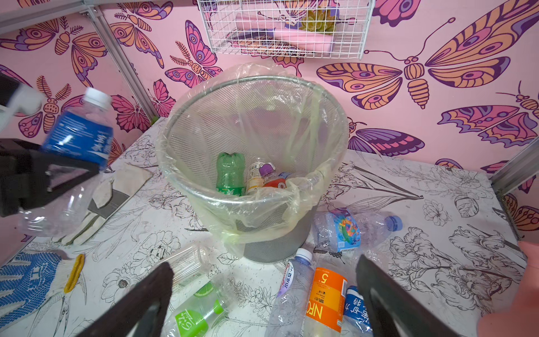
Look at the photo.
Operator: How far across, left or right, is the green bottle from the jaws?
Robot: 7.1cm left.
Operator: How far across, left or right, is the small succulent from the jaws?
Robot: 8.4cm right.
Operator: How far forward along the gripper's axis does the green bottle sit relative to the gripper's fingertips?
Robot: About 28.2cm.
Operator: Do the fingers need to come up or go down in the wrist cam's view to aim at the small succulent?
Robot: Up.
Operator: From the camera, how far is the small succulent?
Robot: About 30.5cm.
